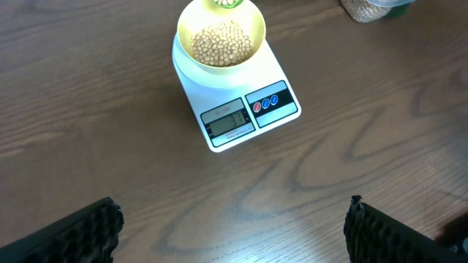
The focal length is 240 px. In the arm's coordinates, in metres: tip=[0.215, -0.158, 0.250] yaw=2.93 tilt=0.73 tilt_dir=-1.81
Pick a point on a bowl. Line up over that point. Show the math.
Bowl: at (203, 14)
Going straight down, the gripper lands at: (230, 203)
Offset right in the picture ≈ -0.042 m
Offset up in the picture ≈ 0.264 m
Picture right, in the arm's axes = (cos(yaw), sin(yaw)) = (cos(2.93), sin(2.93)) = (-0.978, 0.210)
Picture up, in the arm's axes = (-sin(yaw), cos(yaw)) = (-0.210, -0.978)
Move = offset right · picture right + offset up · picture up = -0.042 · (-0.978, 0.210) + 0.264 · (-0.210, -0.978) = (-0.014, -0.267) m
New position = tip + move = (0.215, -0.158) + (-0.014, -0.267) = (0.201, -0.425) m
Distance to move = √((-0.014)² + (-0.267)²) = 0.267 m
Lined up to begin with (within 0.02 m)? 0.267 ≥ 0.02, so no
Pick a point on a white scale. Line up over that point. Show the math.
White scale: at (244, 102)
Going straight down, the gripper lands at: (230, 203)
Offset right in the picture ≈ 0.020 m
Offset up in the picture ≈ 0.146 m
Picture right, in the arm's axes = (cos(yaw), sin(yaw)) = (cos(2.93), sin(2.93)) = (-0.978, 0.210)
Picture up, in the arm's axes = (-sin(yaw), cos(yaw)) = (-0.210, -0.978)
Move = offset right · picture right + offset up · picture up = 0.020 · (-0.978, 0.210) + 0.146 · (-0.210, -0.978) = (-0.050, -0.139) m
New position = tip + move = (0.215, -0.158) + (-0.050, -0.139) = (0.165, -0.297) m
Distance to move = √((-0.050)² + (-0.139)²) = 0.148 m
Lined up to begin with (within 0.02 m)? 0.148 ≥ 0.02, so no
